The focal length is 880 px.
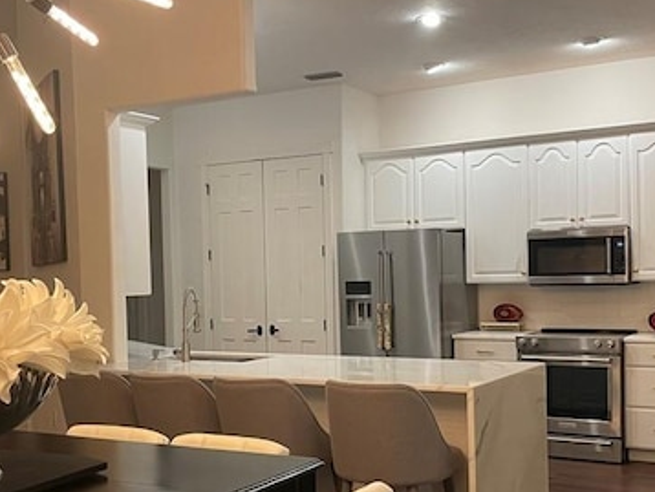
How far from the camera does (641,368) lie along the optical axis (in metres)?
5.97

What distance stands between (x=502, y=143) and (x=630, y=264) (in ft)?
4.33

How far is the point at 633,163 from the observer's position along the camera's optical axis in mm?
6281

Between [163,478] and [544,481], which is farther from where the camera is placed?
[544,481]

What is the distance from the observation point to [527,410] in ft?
13.6

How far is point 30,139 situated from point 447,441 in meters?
3.39

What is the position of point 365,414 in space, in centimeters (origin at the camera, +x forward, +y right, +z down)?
(354, 15, 68)

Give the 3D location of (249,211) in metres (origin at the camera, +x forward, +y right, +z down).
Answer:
(7.47, -0.66, -0.29)

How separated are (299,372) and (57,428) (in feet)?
6.23

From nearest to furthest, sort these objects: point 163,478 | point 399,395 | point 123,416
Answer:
point 163,478
point 399,395
point 123,416

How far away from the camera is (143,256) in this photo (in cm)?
522

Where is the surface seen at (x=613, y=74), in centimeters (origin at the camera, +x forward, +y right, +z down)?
(656, 206, -123)

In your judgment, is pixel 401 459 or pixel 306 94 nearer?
pixel 401 459

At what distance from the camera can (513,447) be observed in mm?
3968

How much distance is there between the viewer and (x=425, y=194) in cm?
711

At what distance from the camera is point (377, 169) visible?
732 cm

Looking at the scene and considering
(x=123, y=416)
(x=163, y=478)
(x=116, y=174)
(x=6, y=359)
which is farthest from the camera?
(x=116, y=174)

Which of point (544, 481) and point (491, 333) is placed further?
point (491, 333)

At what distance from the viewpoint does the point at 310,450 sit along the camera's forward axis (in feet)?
12.3

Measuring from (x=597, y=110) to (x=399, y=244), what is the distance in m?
1.73

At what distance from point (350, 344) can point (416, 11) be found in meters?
2.76

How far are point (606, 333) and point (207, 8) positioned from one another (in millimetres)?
3662

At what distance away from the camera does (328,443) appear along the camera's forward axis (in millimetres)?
3829
